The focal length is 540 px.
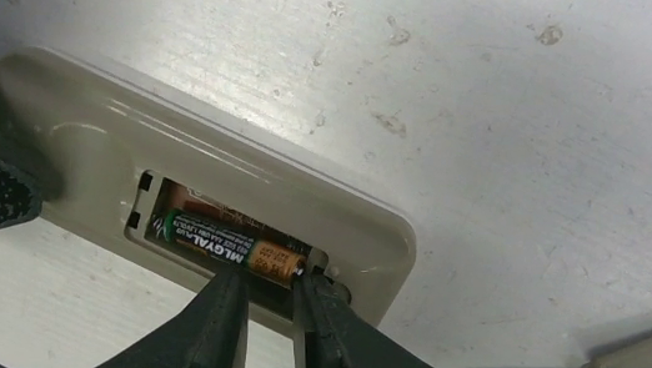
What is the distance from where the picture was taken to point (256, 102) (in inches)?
6.21

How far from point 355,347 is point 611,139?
0.10 metres

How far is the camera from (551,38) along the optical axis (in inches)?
5.61

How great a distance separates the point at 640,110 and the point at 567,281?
0.166 ft

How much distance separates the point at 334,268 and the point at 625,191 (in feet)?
0.26

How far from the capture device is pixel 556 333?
0.17 metres

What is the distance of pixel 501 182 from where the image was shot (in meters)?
0.15

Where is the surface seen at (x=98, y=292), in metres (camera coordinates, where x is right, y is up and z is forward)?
(-0.082, -0.039, 0.187)

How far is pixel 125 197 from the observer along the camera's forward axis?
0.15m

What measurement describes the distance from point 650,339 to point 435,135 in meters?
0.09

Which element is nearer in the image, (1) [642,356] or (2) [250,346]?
(1) [642,356]

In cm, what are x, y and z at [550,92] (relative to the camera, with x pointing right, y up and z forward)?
(5.7, 2.3, 14.6)

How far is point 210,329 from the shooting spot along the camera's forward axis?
9.6cm

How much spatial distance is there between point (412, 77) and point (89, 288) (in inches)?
5.22

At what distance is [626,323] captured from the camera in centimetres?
16.3

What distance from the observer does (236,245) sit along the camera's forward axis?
0.15 metres

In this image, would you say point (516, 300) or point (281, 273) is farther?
point (516, 300)

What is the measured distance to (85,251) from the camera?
0.18m

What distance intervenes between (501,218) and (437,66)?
0.05 metres

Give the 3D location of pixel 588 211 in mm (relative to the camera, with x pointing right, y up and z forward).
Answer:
(72, -8, 154)
